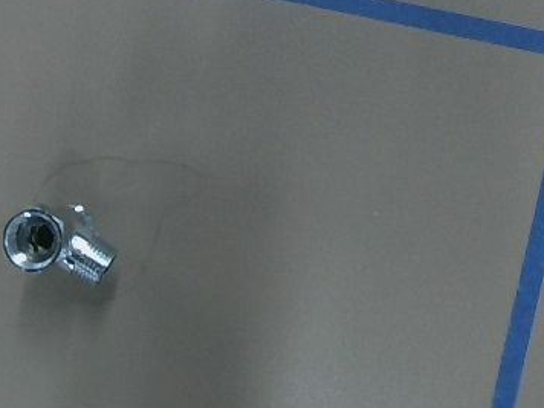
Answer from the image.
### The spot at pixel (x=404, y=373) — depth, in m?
Roughly 0.335 metres from the viewpoint.

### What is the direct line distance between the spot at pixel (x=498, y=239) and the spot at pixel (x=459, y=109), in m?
Straight line: 0.061 metres.

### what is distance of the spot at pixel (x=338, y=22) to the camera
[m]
Approximately 0.323 metres.

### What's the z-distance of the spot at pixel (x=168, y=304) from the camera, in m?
It's about 0.331 metres away.

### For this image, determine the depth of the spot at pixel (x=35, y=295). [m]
It's roughly 0.330 metres from the lens.

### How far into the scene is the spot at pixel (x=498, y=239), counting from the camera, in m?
0.331 metres, roughly.

